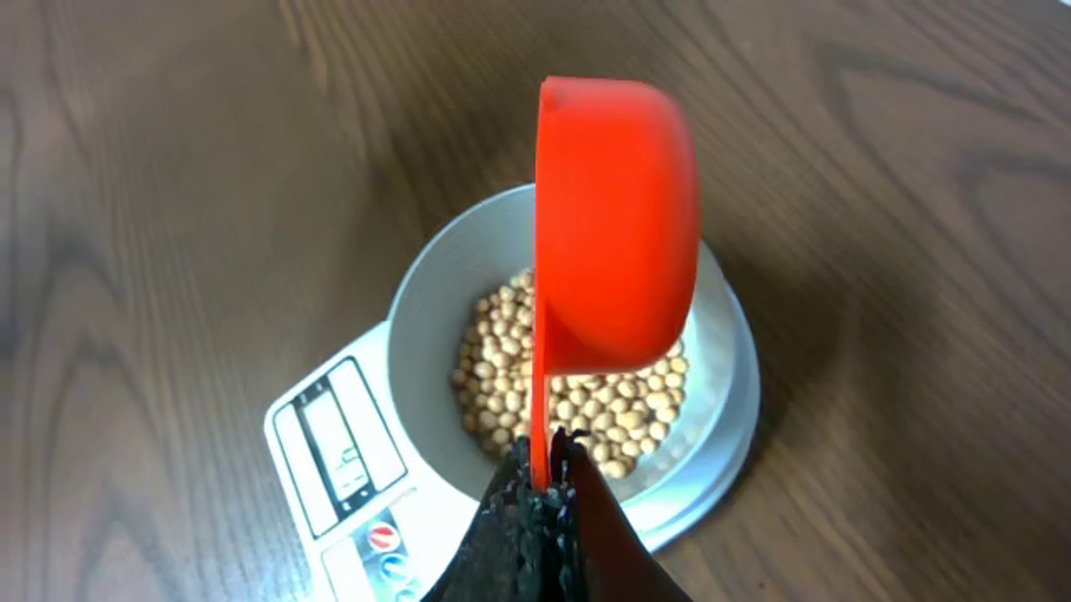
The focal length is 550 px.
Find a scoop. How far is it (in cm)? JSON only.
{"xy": [614, 153], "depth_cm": 9.5}
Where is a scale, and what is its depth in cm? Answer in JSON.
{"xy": [380, 515], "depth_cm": 23.8}
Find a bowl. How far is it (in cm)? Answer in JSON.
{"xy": [481, 249], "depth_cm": 21.7}
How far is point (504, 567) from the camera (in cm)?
6.3
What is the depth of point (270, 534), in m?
0.266
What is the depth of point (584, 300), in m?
0.094
